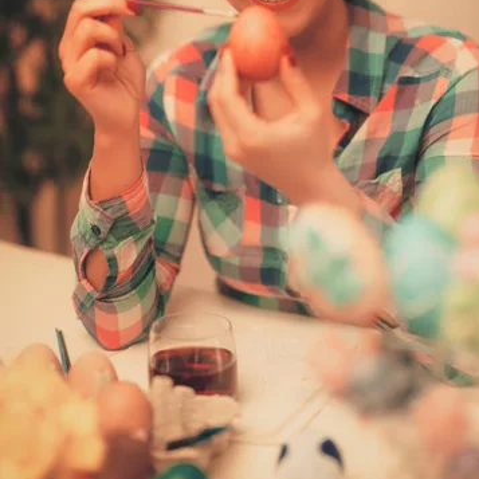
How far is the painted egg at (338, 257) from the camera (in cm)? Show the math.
Edge pixels: (339, 207), (339, 322)
Real size ≈ 7.2 cm
Apparent size = 322 - 207 = 115 px
Focal length ≈ 830 px
Distance = focal length · real size / apparent size = 830 · 7.2 / 115 = 52.0 cm
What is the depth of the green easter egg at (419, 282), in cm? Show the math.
Edge pixels: (426, 217), (408, 330)
Real size ≈ 7.0 cm
Apparent size = √((426 - 408)² + (330 - 217)²) = 114 px
Distance = focal length · real size / apparent size = 830 · 7.0 / 114 = 51.0 cm
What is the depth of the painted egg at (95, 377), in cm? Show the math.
Edge pixels: (73, 386), (110, 361)
Real size ≈ 4.1 cm
Apparent size = √((110 - 73)² + (386 - 361)²) = 45 px
Distance = focal length · real size / apparent size = 830 · 4.1 / 45 = 75.6 cm
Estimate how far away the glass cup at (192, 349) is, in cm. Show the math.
Edge pixels: (148, 354), (236, 354)
Real size ≈ 8.9 cm
Apparent size = 236 - 148 = 88 px
Distance = focal length · real size / apparent size = 830 · 8.9 / 88 = 83.9 cm
